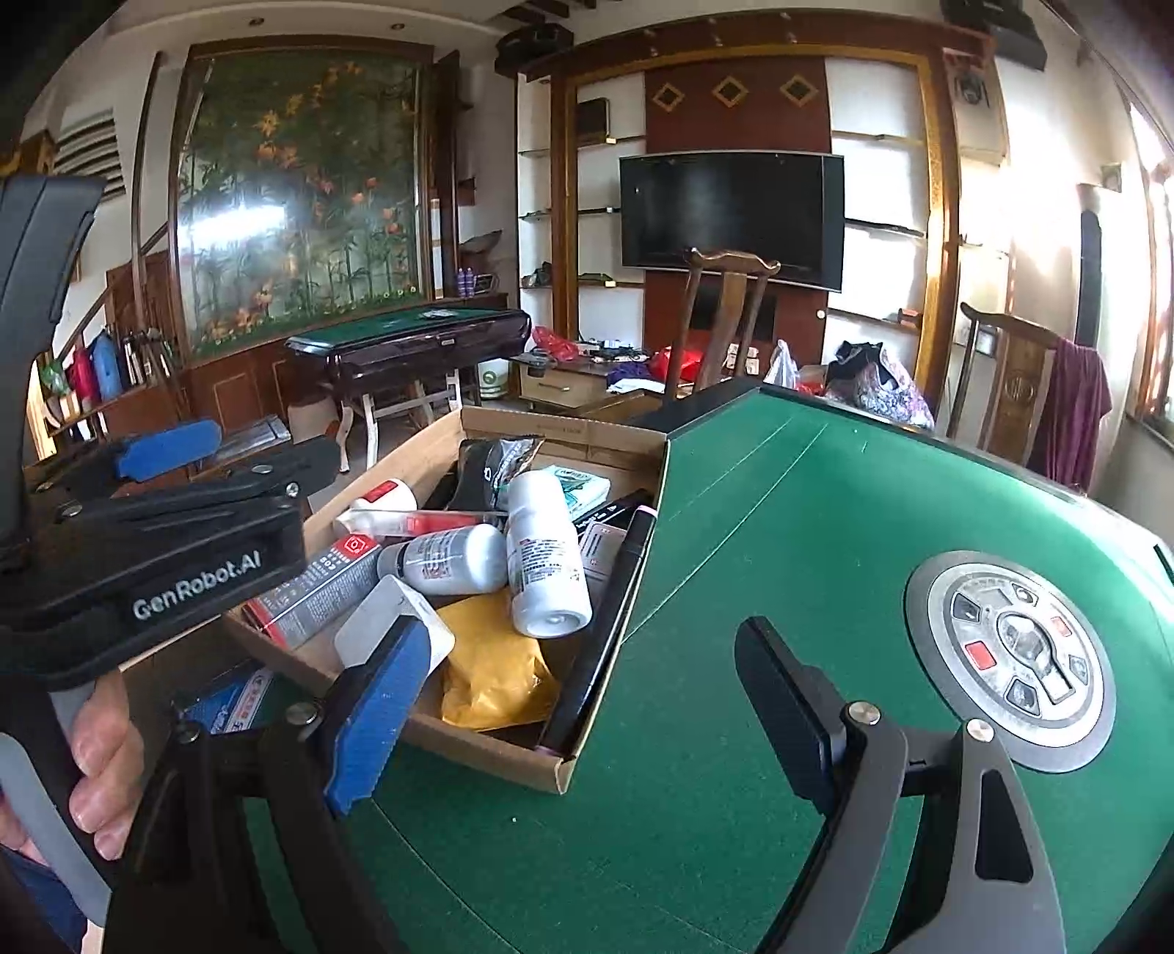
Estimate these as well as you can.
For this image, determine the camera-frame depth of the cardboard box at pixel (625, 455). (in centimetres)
approximately 39.3 centimetres

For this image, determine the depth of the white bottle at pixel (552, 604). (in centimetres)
approximately 17.5 centimetres

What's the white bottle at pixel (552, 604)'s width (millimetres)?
approximately 31 millimetres

